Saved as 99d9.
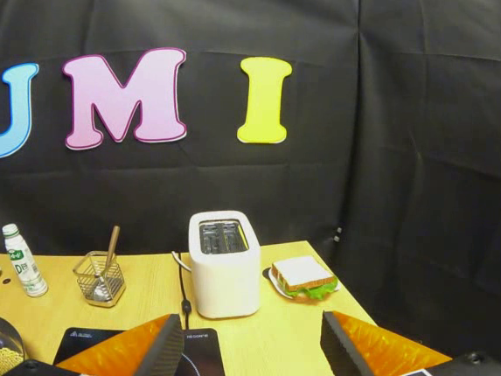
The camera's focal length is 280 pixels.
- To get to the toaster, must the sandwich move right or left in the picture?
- Left
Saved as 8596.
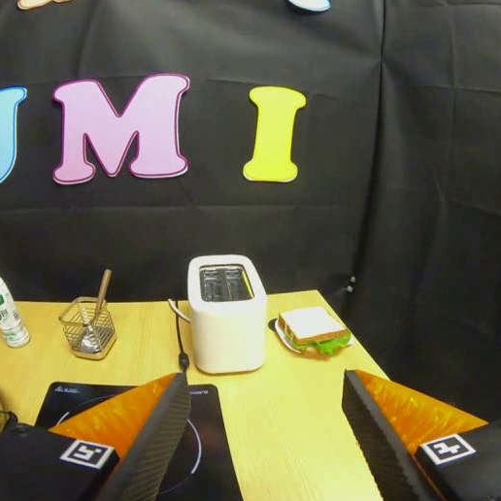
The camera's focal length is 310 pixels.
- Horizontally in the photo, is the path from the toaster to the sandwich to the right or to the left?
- Right
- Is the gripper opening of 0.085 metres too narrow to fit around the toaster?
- Yes
